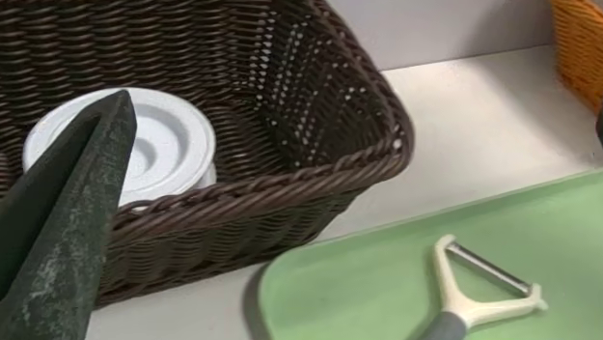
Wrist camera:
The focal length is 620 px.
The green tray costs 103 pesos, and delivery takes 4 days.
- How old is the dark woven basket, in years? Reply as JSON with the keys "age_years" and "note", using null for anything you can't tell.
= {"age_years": null, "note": "The photo doesn't show how old the basket is."}
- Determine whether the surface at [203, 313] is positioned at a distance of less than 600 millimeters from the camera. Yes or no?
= Yes
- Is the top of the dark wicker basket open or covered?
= The top of the dark wicker basket is open.
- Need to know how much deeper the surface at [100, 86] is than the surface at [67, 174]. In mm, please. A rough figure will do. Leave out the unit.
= 307
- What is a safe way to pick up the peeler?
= By its grip, away from the blade.
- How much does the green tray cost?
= The green tray costs 103 pesos.
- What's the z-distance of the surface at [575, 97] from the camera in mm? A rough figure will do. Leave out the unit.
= 506
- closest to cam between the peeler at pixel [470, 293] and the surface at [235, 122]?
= peeler at pixel [470, 293]
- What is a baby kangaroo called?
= A joey.
